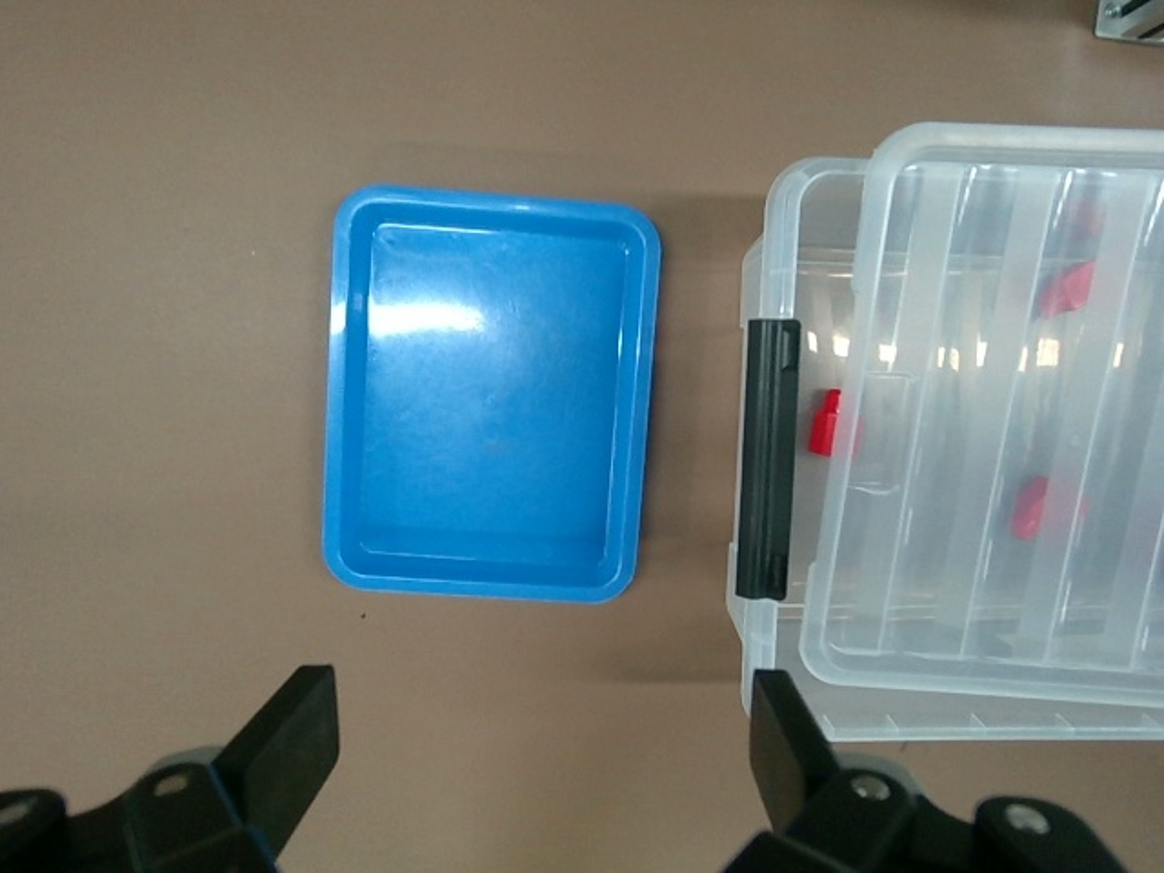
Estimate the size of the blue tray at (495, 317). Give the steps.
Actual size ≈ 33.1 cm
Edges: (476, 595), (500, 196)
Apparent size = √((500 - 476)² + (595 - 196)²) = 400 px
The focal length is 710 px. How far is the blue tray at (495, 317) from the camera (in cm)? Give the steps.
Depth = focal length · actual size / apparent size = 710 · 33.1 / 400 = 58.8 cm
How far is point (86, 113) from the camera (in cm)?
56.5
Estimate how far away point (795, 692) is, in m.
0.14
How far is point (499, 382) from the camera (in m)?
0.60
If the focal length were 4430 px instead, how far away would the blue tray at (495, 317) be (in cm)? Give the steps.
Depth = focal length · actual size / apparent size = 4430 · 33.1 / 400 = 366.6 cm
